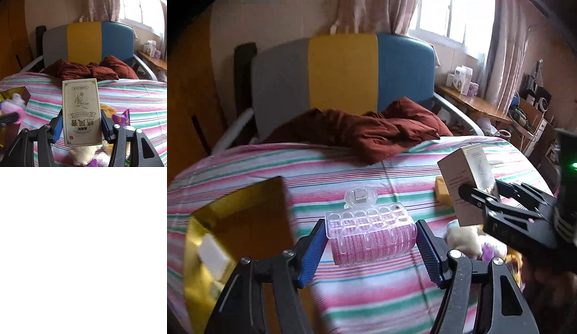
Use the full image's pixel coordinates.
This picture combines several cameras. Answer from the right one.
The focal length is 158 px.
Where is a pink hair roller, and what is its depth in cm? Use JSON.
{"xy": [372, 235], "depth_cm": 10.4}
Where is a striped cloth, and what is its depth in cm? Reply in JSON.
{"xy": [372, 174], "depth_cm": 32.9}
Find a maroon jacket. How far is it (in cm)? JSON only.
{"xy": [372, 131], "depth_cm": 34.9}
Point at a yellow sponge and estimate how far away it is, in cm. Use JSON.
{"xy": [441, 189], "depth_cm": 28.3}
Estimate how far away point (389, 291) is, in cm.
17.8
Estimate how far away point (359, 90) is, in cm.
76.0
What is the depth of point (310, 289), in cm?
17.2
